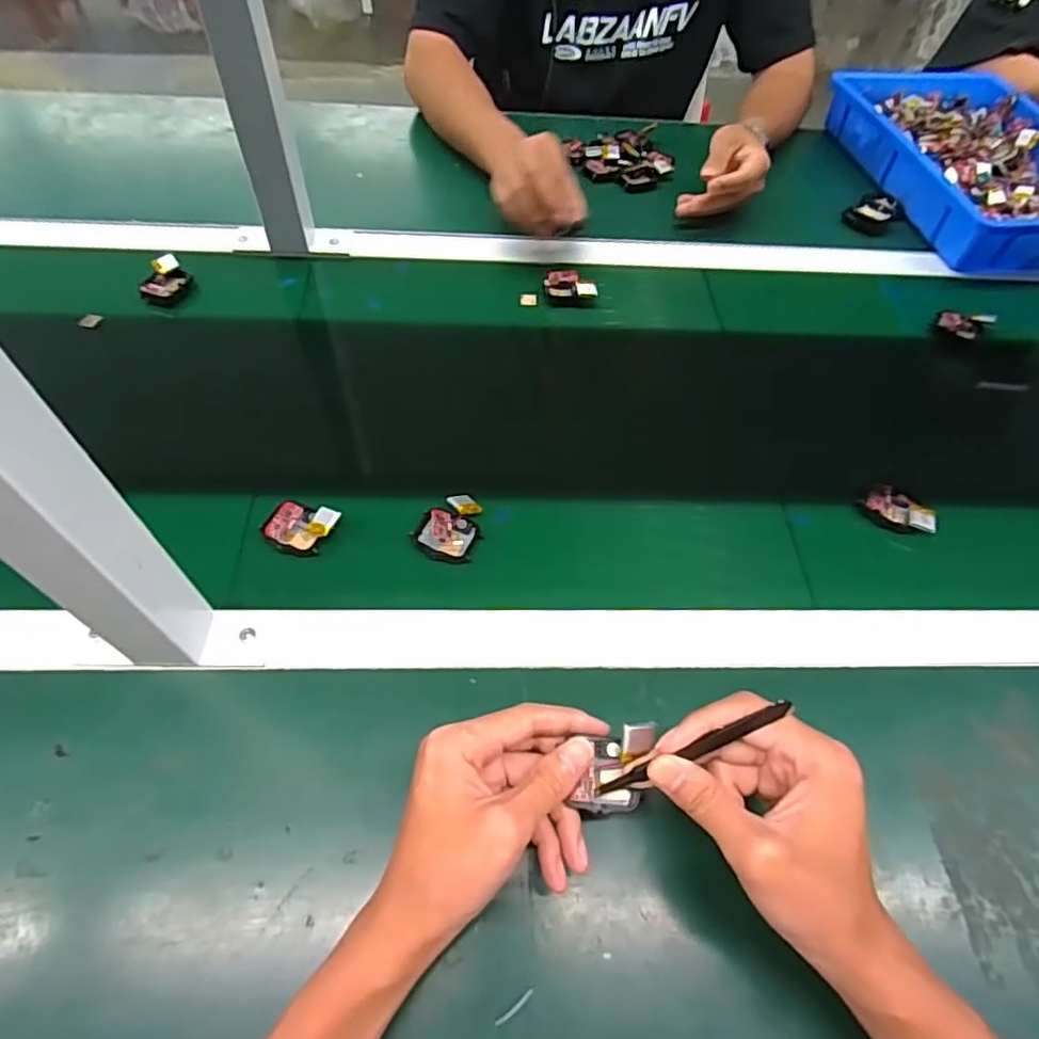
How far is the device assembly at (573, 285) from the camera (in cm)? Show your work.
Edge pixels: (543, 287), (597, 288)
Real span ≈ 5.5 cm
Apparent span = √((597 − 543)² + (288 − 287)²) = 54 px
Focal length ≈ 620 px
Depth = focal length × real span ÷ apparent span = 620 × 5.5 ÷ 54 = 63.1 cm
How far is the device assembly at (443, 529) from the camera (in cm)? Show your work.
Edge pixels: (413, 533), (480, 533)
Real span ≈ 5.0 cm
Apparent span = 480 − 413 = 67 px
Depth = focal length × real span ÷ apparent span = 620 × 5.0 ÷ 67 = 46.3 cm
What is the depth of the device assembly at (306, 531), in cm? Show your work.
Edge pixels: (276, 507), (327, 538)
Real span ≈ 4.3 cm
Apparent span = √((327 − 276)² + (538 − 507)²) = 60 px
Depth = focal length × real span ÷ apparent span = 620 × 4.3 ÷ 60 = 44.4 cm
